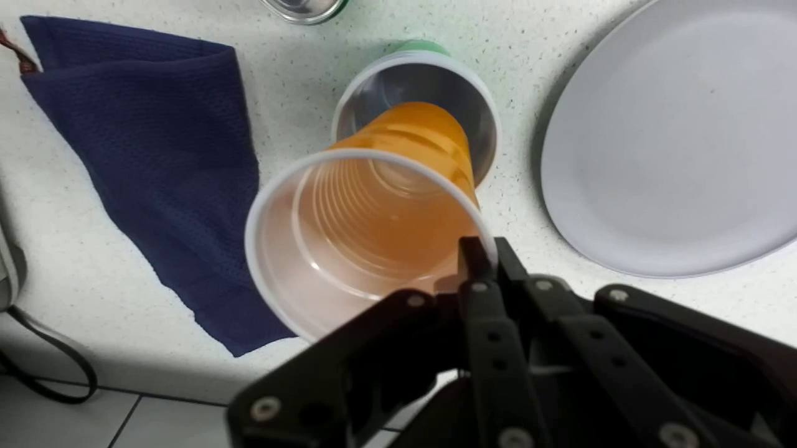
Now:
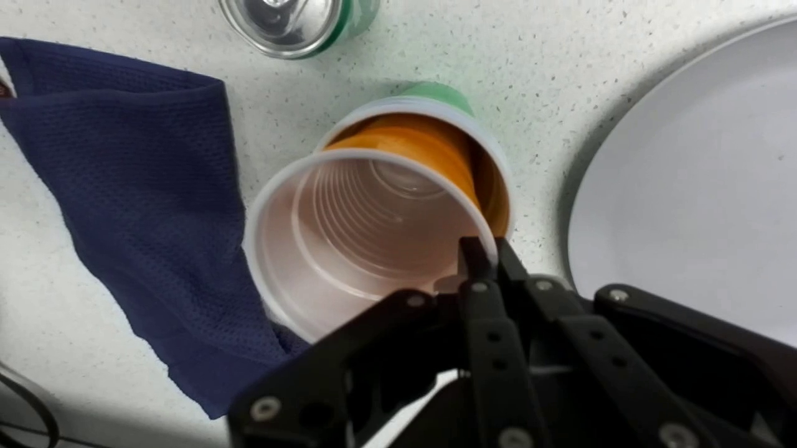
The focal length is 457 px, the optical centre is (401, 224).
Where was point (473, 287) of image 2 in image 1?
on the gripper
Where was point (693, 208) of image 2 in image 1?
[644, 138]
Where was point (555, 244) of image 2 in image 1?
[530, 177]
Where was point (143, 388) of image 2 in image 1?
[171, 334]
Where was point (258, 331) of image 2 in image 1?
hidden
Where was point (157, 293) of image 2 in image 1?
[187, 241]
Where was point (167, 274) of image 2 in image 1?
[195, 224]
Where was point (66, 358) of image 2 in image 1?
[98, 312]
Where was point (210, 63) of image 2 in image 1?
[221, 31]
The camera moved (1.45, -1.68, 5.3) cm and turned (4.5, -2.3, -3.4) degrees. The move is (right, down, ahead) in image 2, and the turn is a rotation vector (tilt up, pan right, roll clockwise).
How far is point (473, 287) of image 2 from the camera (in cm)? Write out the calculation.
In image 1: it moves with the camera, so can't triangulate
Depth ≈ 12.7 cm
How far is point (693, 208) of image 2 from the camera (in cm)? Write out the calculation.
In image 1: (644, 138)
Lens distortion: small
With the camera's turn undone = (644, 138) rotated by (-4.5, 2.3, 3.4) degrees = (669, 188)
Parallax in x = 669 − 693 = -24 px
Pixels from centre = 669 − 401 = 268 px
Depth = (focal length × move right − pixels from centre × move ahead) / parallax = (457 × 1.45 − 268 × 5.3) / (-24) = (662.65 − 1420.4) / (-24) = -757.75 / (-24) = 31.6 cm
